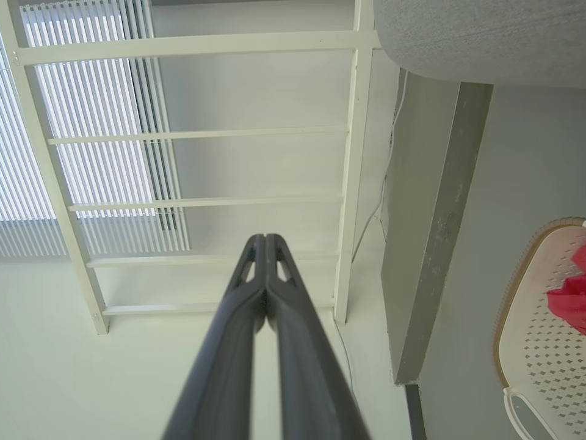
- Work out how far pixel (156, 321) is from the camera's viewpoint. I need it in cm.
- 105.8 cm.
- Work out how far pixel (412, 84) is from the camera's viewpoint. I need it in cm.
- 85.5 cm.
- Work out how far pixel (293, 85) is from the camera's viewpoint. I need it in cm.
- 98.3 cm.
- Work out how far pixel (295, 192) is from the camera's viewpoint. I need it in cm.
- 113.6 cm.
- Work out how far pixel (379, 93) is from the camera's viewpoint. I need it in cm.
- 99.5 cm.
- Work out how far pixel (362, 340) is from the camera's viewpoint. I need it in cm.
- 107.9 cm.
